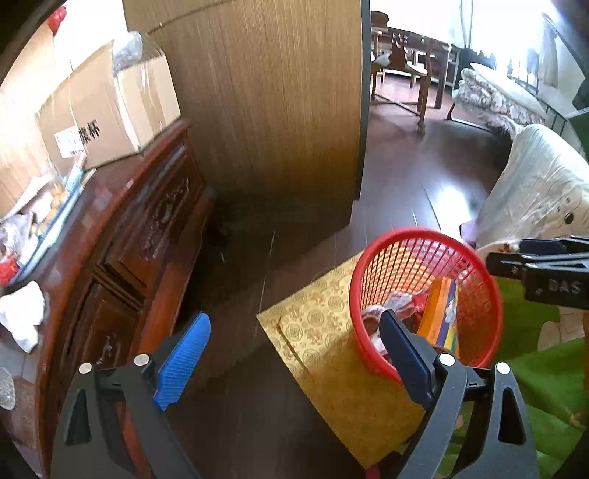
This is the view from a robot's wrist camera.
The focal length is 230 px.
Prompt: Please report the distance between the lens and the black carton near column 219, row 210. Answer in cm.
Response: not in the image

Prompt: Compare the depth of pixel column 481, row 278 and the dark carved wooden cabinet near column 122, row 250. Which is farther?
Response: dark carved wooden cabinet near column 122, row 250

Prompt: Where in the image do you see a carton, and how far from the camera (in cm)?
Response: column 440, row 313, 24.8 cm

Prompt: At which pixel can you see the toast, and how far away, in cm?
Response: not in view

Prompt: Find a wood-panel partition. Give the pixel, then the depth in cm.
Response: column 276, row 110, 46.0 cm

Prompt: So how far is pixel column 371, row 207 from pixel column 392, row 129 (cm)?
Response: 79.3

